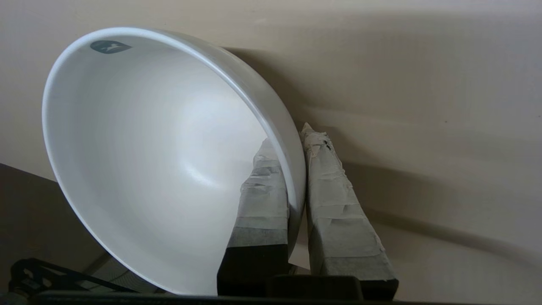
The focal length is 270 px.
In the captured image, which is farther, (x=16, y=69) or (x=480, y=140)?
(x=16, y=69)

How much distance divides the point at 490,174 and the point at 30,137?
341mm

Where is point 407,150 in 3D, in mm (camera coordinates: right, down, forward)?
(70, -2, 141)

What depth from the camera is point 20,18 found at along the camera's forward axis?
0.182 meters

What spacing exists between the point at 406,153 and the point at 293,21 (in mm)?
88

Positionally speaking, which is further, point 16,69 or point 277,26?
point 16,69

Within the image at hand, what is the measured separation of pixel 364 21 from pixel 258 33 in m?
0.051

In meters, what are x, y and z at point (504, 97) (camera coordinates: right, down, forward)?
(0.101, -0.024, 0.117)

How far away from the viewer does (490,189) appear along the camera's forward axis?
133 millimetres

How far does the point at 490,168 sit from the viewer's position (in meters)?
0.132

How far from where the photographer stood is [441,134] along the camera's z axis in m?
0.134

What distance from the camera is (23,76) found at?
207 millimetres

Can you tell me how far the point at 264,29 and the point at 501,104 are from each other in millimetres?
114

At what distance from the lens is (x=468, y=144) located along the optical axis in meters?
0.131

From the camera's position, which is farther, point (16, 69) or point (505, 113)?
point (16, 69)

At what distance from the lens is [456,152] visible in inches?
5.30

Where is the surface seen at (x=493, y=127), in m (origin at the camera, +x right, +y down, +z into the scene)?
(0.102, -0.012, 0.124)

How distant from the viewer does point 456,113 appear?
0.127 metres

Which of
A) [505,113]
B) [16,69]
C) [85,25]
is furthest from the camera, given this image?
[16,69]

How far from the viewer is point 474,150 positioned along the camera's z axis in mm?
131

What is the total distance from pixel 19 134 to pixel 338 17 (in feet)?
0.950

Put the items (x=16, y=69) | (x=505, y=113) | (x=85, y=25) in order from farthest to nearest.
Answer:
(x=16, y=69)
(x=85, y=25)
(x=505, y=113)

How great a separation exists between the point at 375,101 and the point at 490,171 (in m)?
0.066
